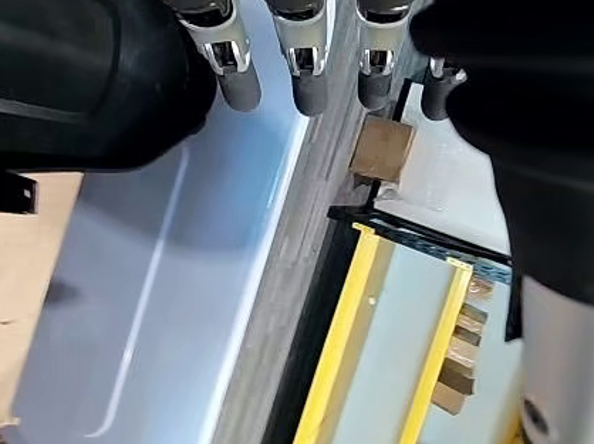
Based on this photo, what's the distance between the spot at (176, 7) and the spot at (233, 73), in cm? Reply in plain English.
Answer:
The real-world distance between the spot at (176, 7) and the spot at (233, 73) is approximately 4.3 cm.
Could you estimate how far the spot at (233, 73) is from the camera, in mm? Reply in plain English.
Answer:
From the lens, the spot at (233, 73) is about 153 mm away.
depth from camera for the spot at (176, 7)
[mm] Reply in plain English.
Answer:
The spot at (176, 7) has a depth from the camera of 111 mm.
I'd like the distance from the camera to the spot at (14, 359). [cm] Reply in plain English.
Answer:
From the viewpoint of this photo, the spot at (14, 359) is 27.1 cm away.
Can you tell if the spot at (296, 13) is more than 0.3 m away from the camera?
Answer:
no
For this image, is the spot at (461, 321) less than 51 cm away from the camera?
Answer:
no
